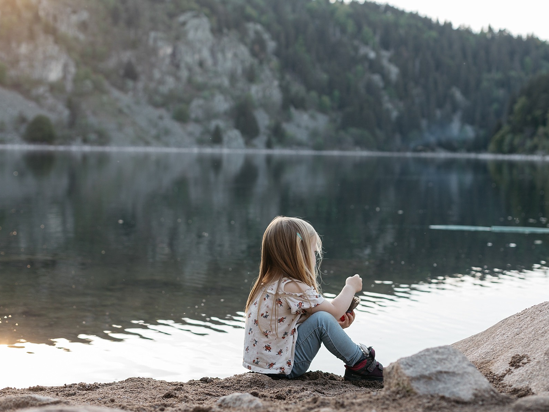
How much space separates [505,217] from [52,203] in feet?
58.5

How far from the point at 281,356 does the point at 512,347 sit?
2078mm

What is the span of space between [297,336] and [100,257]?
968 centimetres

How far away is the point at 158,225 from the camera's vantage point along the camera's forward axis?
809 inches

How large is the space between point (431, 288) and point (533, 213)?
16.1m

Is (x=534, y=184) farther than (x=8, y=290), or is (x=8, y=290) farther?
(x=534, y=184)

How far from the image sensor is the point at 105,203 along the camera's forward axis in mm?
26448

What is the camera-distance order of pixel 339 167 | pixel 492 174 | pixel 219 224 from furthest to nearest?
pixel 339 167 > pixel 492 174 > pixel 219 224

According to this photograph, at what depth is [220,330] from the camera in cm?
904

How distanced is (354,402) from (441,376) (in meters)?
0.61

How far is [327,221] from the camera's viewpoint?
898 inches

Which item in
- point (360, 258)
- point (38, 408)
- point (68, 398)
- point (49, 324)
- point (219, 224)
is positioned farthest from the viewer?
point (219, 224)

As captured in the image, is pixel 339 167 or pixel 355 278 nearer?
pixel 355 278

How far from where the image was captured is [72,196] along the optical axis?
2847 centimetres

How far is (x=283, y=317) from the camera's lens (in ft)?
18.3

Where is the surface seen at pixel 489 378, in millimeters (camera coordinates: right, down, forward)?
(1759, 1414, 5203)

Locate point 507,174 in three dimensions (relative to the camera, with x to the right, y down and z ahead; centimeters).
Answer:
(2275, -310, 6201)

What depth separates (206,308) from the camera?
33.7 ft

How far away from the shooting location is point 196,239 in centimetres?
1781

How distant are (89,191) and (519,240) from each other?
20.4 m

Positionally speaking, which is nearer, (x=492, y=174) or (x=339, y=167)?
(x=492, y=174)

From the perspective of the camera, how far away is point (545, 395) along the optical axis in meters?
4.06

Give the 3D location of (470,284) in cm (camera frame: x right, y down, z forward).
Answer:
(385, 154, 1252)
